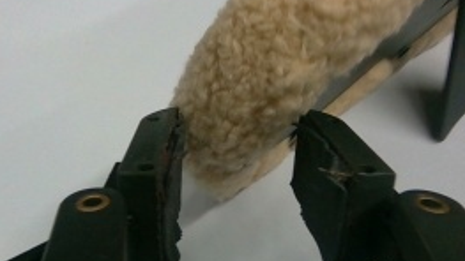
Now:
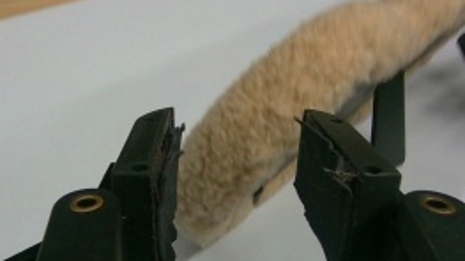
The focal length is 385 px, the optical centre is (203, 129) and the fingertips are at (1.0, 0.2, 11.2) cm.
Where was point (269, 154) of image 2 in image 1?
[304, 76]
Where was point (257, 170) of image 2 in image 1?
[285, 99]
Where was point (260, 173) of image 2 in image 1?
[291, 104]
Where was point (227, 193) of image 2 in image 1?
[243, 133]
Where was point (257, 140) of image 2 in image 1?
[284, 56]
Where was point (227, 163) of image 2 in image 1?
[241, 89]
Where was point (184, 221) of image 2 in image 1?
[191, 173]
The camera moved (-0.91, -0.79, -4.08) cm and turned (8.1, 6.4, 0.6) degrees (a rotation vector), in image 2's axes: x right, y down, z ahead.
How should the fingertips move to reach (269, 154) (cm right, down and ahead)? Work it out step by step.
Match in image 1: (304, 76)
Lens distortion: small
With the camera's turn undone = (304, 76) rotated by (-8.1, -6.4, -0.6) degrees = (258, 131)
Parallax in y = 131 - 154 = -23 px
Pixels from centre = 131 - 129 = 2 px
Depth = (focal length × move down - pixels from centre × move ahead) / parallax = (385 × (-0.79) - 2 × (-4.08)) / (-23) = (-304.15 - (-8.16)) / (-23) = -295.99 / (-23) = 12.9 cm
Right of the camera = (x - centre x) × depth / focal length = (269 - 203) × 12.9 / 385 = 2.2 cm
Down from the camera = (y - centre y) × depth / focal length = (154 - 129) × 12.9 / 385 = 0.8 cm
From the fingertips = (right, down, depth) - fingertips = (2.2, 0.8, 12.9) - (1.0, 0.2, 11.2) = (1.2, 0.6, 1.7) cm
Is that point where the fingertips would close? maybe
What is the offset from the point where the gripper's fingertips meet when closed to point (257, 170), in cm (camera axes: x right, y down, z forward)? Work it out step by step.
Match in image 1: (285, 99)
Lens distortion: small
With the camera's turn undone = (285, 99) rotated by (-8.1, -6.4, -0.6) degrees = (241, 153)
Parallax in y = 153 - 170 = -17 px
Pixels from centre = 153 - 129 = 24 px
Depth = (focal length × move down - pixels from centre × move ahead) / parallax = (385 × (-0.79) - 24 × (-4.08)) / (-17) = (-304.15 - (-97.92)) / (-17) = -206.23 / (-17) = 12.1 cm
Right of the camera = (x - centre x) × depth / focal length = (257 - 203) × 12.1 / 385 = 1.7 cm
Down from the camera = (y - centre y) × depth / focal length = (170 - 129) × 12.1 / 385 = 1.3 cm
From the fingertips = (right, down, depth) - fingertips = (1.7, 1.3, 12.1) - (1.0, 0.2, 11.2) = (0.7, 1.1, 0.9) cm
Is that point where the fingertips would close? maybe
